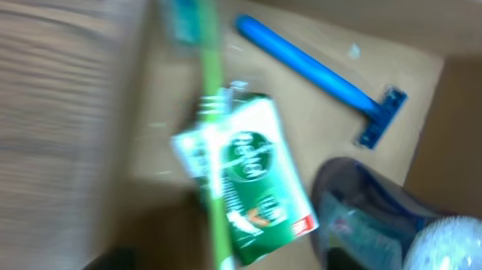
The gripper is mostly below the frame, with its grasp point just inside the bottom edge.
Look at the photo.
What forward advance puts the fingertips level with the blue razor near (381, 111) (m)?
0.127 m
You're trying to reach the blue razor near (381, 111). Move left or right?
Right
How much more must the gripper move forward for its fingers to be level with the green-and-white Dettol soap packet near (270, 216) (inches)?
3.0 in
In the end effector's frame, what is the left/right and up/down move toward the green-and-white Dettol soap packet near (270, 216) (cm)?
2.2 cm to the right / 4.5 cm down
